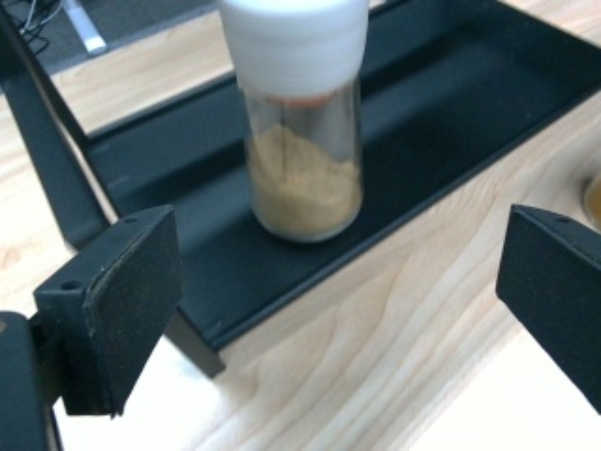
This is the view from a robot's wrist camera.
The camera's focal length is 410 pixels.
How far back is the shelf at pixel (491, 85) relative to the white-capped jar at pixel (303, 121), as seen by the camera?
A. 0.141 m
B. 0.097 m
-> A
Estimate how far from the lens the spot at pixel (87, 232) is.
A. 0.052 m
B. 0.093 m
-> B
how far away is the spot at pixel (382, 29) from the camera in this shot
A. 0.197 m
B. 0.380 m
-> B
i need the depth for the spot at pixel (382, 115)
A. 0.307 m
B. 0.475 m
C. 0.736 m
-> A
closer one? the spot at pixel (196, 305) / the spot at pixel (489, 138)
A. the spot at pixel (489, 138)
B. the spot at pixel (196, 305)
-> B
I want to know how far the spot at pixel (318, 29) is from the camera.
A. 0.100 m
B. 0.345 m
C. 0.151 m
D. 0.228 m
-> C
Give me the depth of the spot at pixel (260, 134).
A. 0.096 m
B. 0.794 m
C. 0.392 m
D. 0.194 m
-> D
